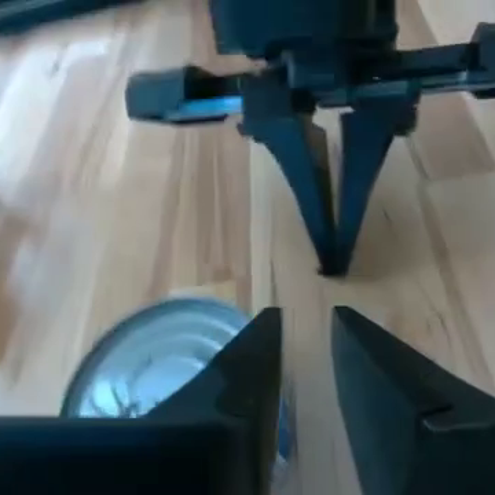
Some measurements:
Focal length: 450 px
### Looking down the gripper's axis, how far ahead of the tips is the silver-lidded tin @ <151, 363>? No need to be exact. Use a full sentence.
In the gripper's forward direction, the gap from the tips to the silver-lidded tin @ <151, 363> measures 4cm.

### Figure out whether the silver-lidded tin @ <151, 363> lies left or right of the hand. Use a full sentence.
The side of the gripper that the silver-lidded tin @ <151, 363> is on is the left.

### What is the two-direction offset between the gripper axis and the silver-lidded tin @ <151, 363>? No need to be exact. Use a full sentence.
Aligning the claw with the silver-lidded tin @ <151, 363> in the gripper's own frame takes 5cm left and 4cm down.

